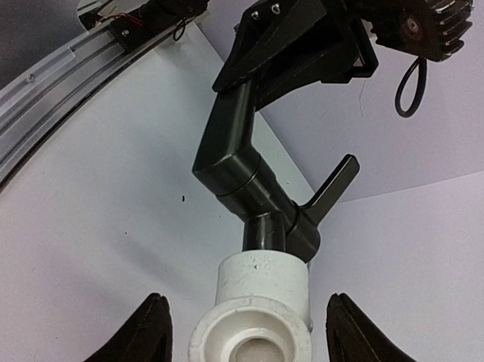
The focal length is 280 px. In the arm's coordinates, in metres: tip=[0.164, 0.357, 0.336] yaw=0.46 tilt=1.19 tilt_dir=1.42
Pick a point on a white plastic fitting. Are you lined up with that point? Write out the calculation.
White plastic fitting: at (258, 323)
Spot straight below the gripper: (263, 307)
Error right in the picture ≈ -0.012 m
Error up in the picture ≈ -0.004 m
Picture right, in the arm's axes = (cos(yaw), sin(yaw)) = (cos(0.46), sin(0.46)) = (0.896, 0.444)
Picture up, in the arm's axes = (-sin(yaw), cos(yaw)) = (-0.444, 0.896)
Move = error right × picture right + error up × picture up = -0.012 × (0.896, 0.444) + (-0.004) × (-0.444, 0.896) = (-0.009, -0.009) m
Target = tip + move = (0.164, 0.357) + (-0.009, -0.009) = (0.155, 0.348) m
Distance to move = √((-0.009)² + (-0.009)²) = 0.013 m
Lined up (within 0.02 m)? 0.013 < 0.02, so yes
